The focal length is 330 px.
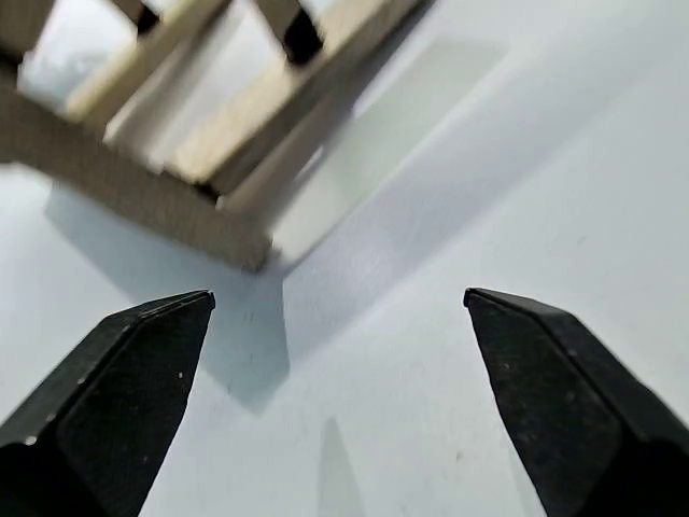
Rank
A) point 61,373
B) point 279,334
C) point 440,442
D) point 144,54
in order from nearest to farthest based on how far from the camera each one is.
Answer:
1. point 61,373
2. point 440,442
3. point 279,334
4. point 144,54

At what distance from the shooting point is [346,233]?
0.178 metres

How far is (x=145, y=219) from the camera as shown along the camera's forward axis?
13.2 centimetres

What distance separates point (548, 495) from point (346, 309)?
0.105 metres

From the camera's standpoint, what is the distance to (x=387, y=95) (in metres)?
0.206

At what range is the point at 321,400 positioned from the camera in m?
0.145

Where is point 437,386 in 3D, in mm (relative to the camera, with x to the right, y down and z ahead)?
(39, 44, 133)

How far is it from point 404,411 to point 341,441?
29 millimetres

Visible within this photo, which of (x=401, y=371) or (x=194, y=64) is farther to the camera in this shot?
(x=194, y=64)

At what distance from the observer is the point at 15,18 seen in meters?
0.092

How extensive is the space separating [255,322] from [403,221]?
3.67 inches

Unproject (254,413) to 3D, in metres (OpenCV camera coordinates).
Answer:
(-0.040, 0.062, 0.151)

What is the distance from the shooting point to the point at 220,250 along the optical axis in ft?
0.519

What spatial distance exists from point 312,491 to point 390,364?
2.34 inches

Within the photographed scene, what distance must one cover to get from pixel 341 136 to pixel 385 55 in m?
0.068

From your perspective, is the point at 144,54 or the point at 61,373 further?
the point at 144,54

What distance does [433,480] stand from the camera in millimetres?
121

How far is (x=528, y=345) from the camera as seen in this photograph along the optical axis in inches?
2.76

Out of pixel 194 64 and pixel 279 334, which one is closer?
pixel 279 334

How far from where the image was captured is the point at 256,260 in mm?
178

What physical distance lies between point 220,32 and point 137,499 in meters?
0.365

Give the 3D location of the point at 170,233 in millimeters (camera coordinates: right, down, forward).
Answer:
(-74, -20, 141)

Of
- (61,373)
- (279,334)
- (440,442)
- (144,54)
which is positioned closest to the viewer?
(61,373)
